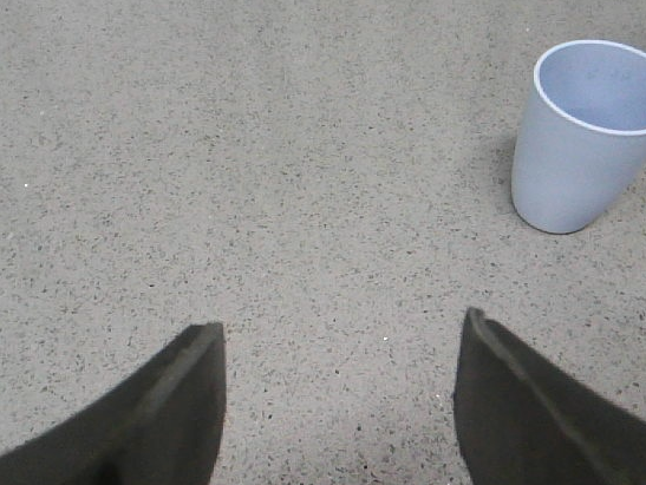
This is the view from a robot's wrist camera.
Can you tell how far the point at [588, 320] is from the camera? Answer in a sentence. The point at [588, 320] sits about 34.4 cm away.
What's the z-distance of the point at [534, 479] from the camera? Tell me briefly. Somewhere near 8.4 cm.
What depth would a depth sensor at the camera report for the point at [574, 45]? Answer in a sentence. It's roughly 32.9 cm from the lens.
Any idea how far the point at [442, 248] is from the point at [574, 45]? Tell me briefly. About 14.3 cm apart.
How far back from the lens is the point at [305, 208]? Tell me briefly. About 39.9 cm.
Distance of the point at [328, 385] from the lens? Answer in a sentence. The camera is 32.6 cm from the point at [328, 385].
